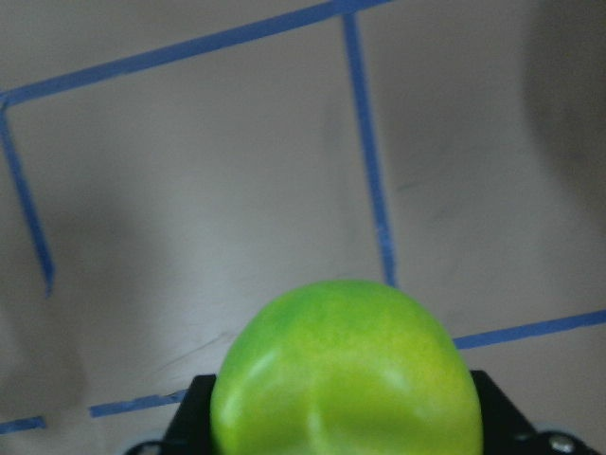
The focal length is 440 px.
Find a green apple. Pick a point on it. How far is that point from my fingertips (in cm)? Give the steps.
Where the fingertips would meet: pixel (337, 386), depth ≈ 16.0 cm
Green apple: pixel (344, 369), depth ≈ 13.5 cm
Ahead = object depth - fingertip depth = 13.5 - 16.0 = -2.5 cm
Right of the fingertips ≈ 0.0 cm
Down from the fingertips ≈ -1.4 cm
Straight-line distance = sqrt(ahead^2 + right^2 + down^2) = sqrt((-2.5)^2 + 0.0^2 + (-1.4)^2) = 2.9 cm
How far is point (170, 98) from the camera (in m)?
0.291
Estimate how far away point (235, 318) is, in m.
0.322
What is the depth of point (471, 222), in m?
0.298
